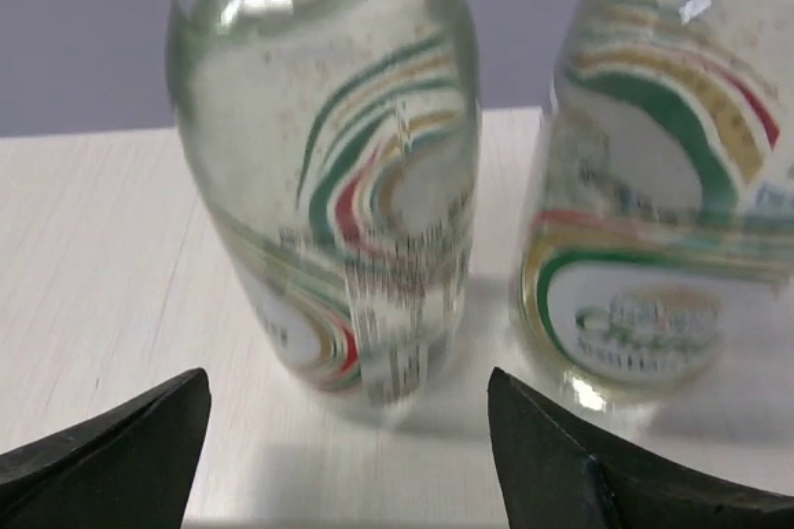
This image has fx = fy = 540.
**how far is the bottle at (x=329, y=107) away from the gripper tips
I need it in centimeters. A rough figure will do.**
8

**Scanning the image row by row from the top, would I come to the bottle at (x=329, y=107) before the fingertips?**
yes

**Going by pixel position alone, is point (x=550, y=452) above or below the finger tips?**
below

